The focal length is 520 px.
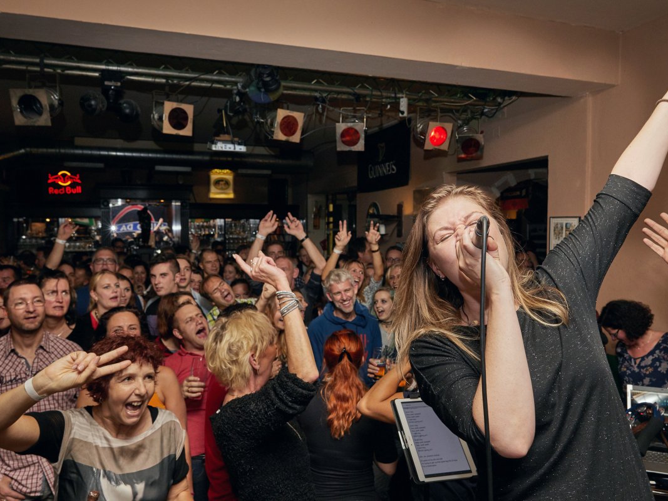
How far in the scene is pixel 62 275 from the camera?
3.31m

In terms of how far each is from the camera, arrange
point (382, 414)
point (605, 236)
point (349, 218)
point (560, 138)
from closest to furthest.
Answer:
point (605, 236) → point (382, 414) → point (560, 138) → point (349, 218)

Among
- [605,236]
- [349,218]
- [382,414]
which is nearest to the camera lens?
[605,236]

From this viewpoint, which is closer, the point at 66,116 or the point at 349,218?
the point at 66,116

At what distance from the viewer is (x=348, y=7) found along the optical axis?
11.1ft

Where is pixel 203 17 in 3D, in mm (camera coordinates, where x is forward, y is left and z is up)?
(3092, 773, 1378)

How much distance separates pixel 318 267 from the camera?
15.6ft

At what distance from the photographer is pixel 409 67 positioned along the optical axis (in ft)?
12.1

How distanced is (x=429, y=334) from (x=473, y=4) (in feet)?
10.8

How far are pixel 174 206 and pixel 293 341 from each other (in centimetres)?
1113

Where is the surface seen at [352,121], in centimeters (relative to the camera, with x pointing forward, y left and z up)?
(546, -20, 135)

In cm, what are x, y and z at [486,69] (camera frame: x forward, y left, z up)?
(375, -110, 130)

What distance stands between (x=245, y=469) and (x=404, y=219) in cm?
633

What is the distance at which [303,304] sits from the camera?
3.99 meters

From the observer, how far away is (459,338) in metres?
1.01

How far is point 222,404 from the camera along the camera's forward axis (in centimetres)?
216

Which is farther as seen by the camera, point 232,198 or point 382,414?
point 232,198

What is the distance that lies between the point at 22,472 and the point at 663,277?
168 inches

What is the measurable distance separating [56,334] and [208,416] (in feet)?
4.82

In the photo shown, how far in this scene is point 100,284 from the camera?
11.9 feet

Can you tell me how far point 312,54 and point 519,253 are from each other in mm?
2317

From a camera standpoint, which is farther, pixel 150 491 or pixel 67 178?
pixel 67 178

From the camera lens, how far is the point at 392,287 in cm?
456
